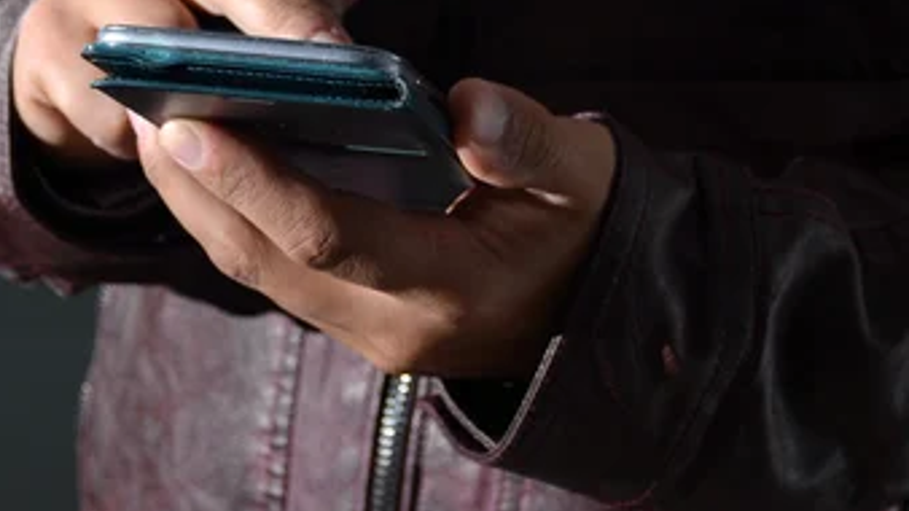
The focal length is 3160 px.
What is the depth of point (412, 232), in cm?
111.8
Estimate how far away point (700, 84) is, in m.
1.306
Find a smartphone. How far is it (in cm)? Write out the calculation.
Location: (297, 106)
Endpoints: (92, 41), (469, 176)
Span in pixels = √((469 - 92)² + (176 - 41)²) = 400 px
True span ≈ 12.9 cm
Distance from the camera = focal length × true span / span in pixels = 3160 × 12.9 / 400 = 101.9 cm
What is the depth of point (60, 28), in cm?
123.3
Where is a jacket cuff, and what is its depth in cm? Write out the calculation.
Location: (630, 342)
Endpoints: (547, 482), (730, 170)
Span in pixels = √((730 - 547)² + (482 - 170)²) = 362 px
True span ≈ 13.3 cm
Distance from the camera = focal length × true span / span in pixels = 3160 × 13.3 / 362 = 116.1 cm
